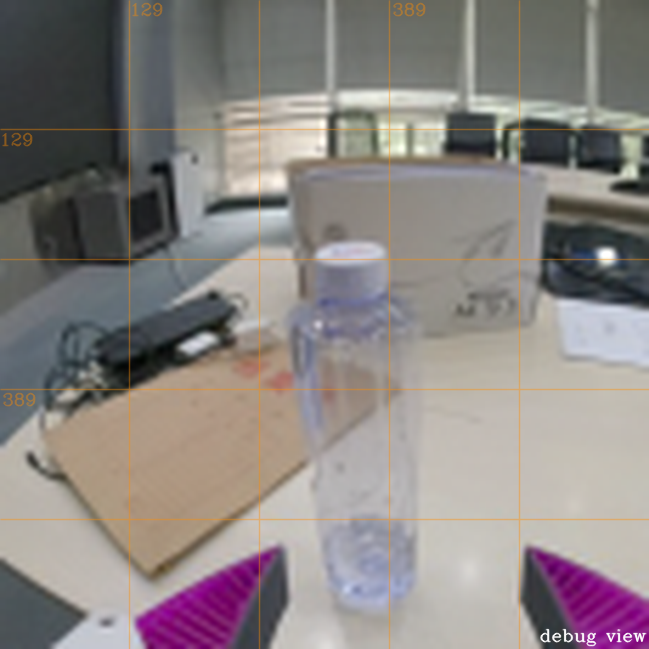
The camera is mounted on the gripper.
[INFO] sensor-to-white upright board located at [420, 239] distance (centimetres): 58.5
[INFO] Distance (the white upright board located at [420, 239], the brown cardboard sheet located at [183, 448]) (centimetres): 36.0
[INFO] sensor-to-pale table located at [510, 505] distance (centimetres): 36.9
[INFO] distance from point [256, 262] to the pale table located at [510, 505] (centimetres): 76.2
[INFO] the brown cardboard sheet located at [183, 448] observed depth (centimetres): 46.5
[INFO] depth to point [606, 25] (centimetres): 395.9
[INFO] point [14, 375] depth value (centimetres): 230.9
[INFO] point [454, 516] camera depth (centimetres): 36.4
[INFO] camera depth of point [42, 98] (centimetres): 309.7
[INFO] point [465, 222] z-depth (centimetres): 58.1
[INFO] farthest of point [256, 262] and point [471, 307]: point [256, 262]
